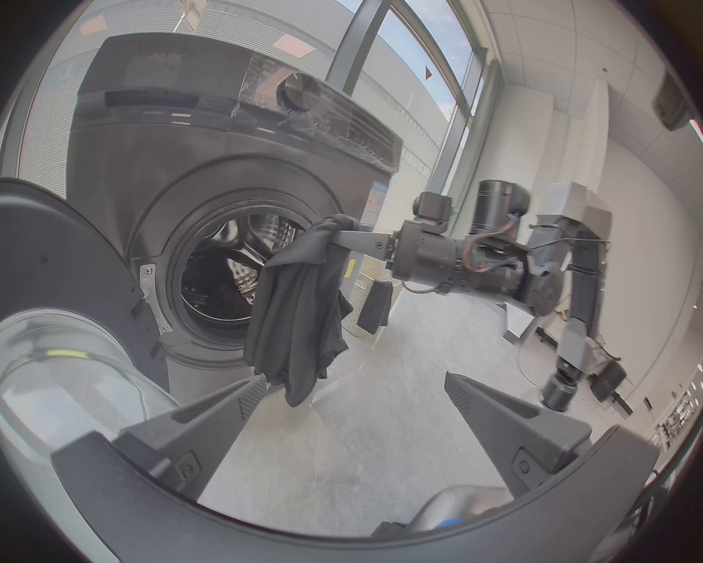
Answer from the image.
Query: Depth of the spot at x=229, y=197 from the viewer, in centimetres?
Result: That's 23.2 centimetres.
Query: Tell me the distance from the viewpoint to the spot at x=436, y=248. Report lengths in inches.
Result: It's roughly 6.6 inches from the lens.
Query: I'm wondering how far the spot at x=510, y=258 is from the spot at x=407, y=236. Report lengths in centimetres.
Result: Roughly 11.7 centimetres.
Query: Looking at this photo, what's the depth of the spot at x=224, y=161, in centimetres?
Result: Roughly 19.6 centimetres from the viewpoint.
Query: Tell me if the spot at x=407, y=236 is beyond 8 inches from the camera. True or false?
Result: False.
